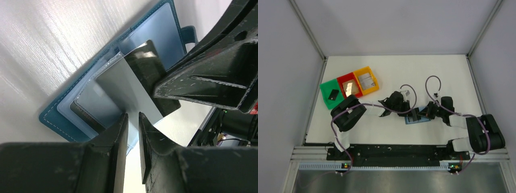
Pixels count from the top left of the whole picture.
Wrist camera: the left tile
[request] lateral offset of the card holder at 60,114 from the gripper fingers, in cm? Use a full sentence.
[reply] In the left-right direction, the card holder at 60,114 is displaced from the claw by 5.0 cm left.
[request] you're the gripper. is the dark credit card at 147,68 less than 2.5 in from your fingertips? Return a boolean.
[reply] True
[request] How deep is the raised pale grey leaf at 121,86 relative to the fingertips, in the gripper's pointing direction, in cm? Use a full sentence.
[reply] In the gripper's forward direction, the gap from the tips to the raised pale grey leaf at 121,86 measures 0.9 cm.
